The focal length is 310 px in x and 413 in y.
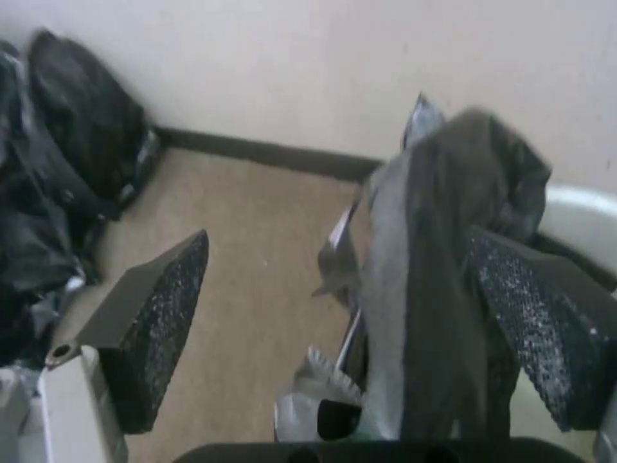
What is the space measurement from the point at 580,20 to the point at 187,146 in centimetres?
77.0

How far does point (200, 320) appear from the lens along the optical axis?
62.4cm

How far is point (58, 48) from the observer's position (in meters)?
0.46

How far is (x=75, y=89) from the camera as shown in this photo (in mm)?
457

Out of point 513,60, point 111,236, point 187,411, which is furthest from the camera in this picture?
point 111,236

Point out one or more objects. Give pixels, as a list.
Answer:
- bag (443, 302)

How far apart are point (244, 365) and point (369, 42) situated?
44.3 centimetres

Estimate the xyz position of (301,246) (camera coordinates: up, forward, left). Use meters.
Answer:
(-0.024, 0.635, 0.016)

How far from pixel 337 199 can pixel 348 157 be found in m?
0.07

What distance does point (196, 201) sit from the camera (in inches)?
29.10

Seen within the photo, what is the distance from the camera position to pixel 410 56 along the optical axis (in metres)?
0.41

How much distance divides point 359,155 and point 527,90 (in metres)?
0.28

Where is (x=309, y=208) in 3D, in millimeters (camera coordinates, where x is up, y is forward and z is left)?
(35, 664, 0)

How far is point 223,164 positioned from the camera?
76.3 centimetres

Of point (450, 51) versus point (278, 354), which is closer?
point (450, 51)

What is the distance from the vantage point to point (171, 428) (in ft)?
1.79

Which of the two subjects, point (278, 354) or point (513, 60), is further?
point (278, 354)

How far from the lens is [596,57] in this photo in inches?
12.91
